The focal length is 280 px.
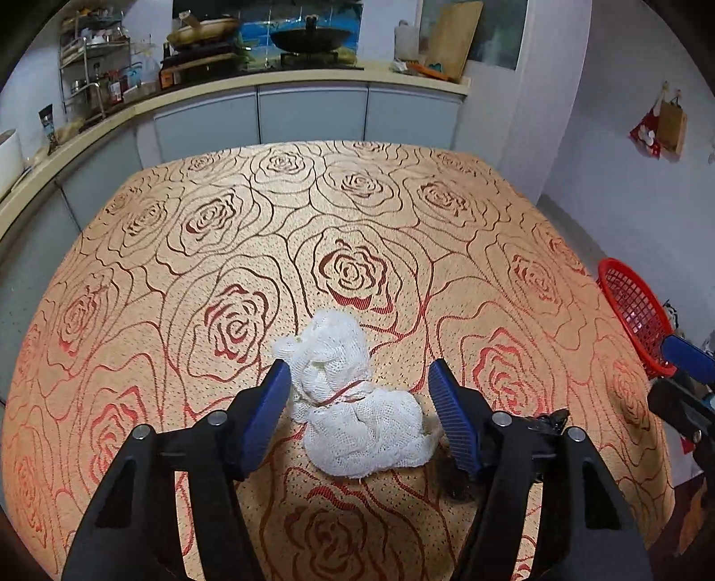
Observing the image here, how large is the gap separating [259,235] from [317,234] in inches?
2.03

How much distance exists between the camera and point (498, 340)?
6.97 inches

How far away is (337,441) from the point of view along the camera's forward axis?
0.108 m

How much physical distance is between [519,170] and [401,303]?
36.87 inches

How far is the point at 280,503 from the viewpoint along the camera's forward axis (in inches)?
4.06

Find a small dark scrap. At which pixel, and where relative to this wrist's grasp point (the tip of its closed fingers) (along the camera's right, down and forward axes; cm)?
(456,483), offset (5.2, 6.3, -1.6)

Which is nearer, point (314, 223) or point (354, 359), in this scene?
point (354, 359)

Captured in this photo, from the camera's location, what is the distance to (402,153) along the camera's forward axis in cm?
38.7

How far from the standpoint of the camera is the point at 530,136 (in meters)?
0.685

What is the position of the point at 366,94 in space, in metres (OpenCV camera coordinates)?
(0.031, -0.675, 0.735)

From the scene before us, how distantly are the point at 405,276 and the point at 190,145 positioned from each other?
0.907 m

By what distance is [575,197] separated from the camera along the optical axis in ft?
5.118

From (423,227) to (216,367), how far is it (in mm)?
214

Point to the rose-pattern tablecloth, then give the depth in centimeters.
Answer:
(358, 215), 25.8 centimeters

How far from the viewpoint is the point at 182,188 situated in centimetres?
28.7

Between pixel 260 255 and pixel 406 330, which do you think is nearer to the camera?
pixel 406 330

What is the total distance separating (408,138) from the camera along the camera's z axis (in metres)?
0.899

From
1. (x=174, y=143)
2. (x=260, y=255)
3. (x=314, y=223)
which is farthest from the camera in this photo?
(x=174, y=143)

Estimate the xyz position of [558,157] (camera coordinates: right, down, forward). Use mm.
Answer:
(1654, -1147, 1600)
